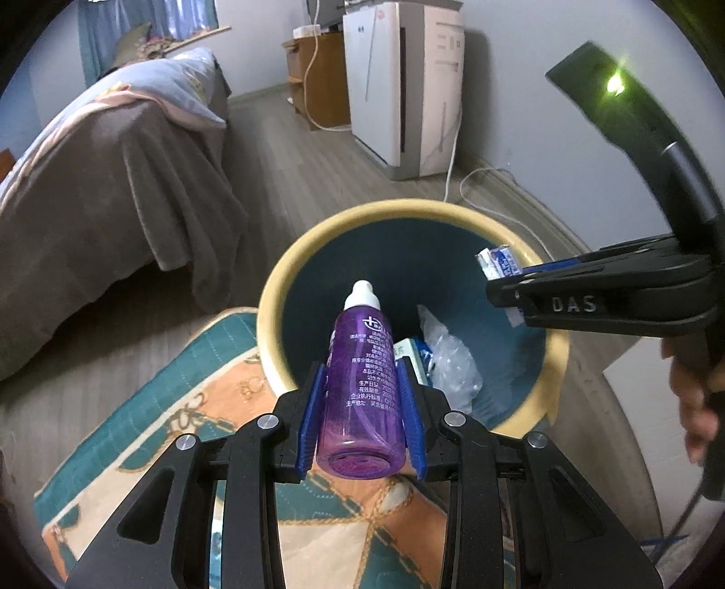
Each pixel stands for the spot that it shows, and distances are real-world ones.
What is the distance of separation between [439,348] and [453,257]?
0.140 metres

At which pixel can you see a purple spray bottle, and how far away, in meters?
(361, 385), 0.098 meters

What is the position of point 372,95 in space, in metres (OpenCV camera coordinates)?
(0.028, -0.620, 0.685)

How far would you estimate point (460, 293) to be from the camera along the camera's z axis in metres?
0.340

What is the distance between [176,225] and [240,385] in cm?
36.3

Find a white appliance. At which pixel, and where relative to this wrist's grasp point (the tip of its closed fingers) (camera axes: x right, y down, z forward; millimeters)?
(408, 77), offset (118, -609, 418)

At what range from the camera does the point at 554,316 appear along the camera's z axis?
87 millimetres

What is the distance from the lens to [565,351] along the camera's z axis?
6.72 inches

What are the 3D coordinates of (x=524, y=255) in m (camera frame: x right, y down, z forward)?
(0.155, -0.042, 0.233)

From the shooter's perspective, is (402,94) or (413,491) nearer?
(413,491)

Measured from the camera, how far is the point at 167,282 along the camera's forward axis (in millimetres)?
599

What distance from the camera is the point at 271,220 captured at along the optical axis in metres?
0.719

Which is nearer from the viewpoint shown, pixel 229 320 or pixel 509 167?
pixel 229 320

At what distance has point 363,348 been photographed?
11.6 cm

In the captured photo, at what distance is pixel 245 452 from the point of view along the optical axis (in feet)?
0.198

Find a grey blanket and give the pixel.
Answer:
(113, 200)

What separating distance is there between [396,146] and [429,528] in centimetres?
83.7

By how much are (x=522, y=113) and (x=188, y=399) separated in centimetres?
86.6

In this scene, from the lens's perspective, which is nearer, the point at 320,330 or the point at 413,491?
the point at 413,491

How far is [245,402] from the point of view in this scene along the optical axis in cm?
19.3
